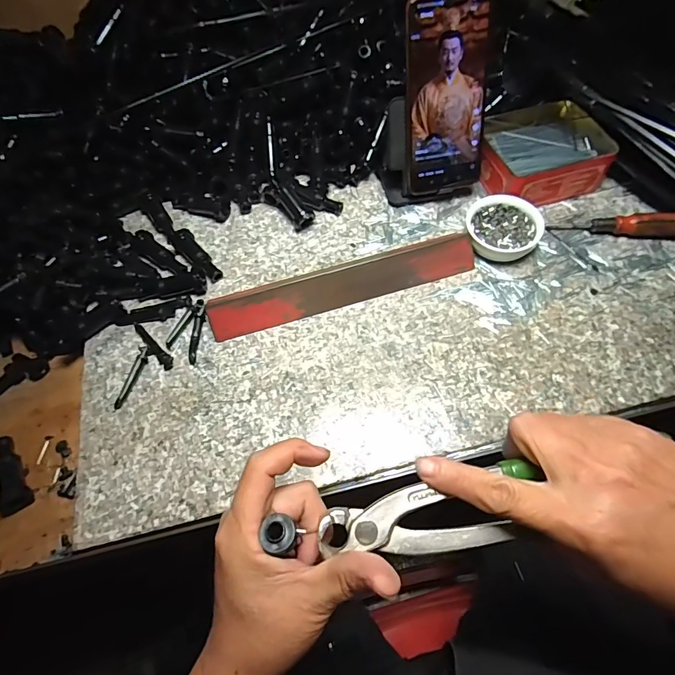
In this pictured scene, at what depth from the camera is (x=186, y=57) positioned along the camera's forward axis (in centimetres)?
51.1

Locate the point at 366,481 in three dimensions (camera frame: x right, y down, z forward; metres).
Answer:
(0.023, 0.113, 0.340)

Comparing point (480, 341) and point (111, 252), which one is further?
point (111, 252)

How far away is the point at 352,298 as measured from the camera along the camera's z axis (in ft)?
1.371

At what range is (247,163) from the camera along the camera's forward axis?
50.7 centimetres

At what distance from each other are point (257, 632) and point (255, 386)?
0.200m

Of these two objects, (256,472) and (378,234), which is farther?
(378,234)

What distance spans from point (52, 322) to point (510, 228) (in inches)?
18.58

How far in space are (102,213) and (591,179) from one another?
52.8 centimetres

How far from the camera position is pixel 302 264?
445 millimetres

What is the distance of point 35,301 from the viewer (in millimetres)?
412

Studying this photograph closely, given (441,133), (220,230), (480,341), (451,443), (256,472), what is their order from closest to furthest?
1. (256,472)
2. (451,443)
3. (480,341)
4. (441,133)
5. (220,230)

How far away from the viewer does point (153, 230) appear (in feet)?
1.576

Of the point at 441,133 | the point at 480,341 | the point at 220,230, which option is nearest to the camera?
the point at 480,341

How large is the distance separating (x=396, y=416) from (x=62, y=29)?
623mm

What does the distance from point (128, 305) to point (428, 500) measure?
348 mm

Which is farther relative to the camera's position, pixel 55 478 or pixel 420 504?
pixel 55 478

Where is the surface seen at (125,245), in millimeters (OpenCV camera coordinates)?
(-222, -96, 450)

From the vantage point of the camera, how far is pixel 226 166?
498 mm

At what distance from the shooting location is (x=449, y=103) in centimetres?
41.6

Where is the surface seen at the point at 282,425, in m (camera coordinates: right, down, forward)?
(-0.046, 0.073, 0.359)

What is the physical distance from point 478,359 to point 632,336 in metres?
0.141

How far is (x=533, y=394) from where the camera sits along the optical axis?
14.27 inches
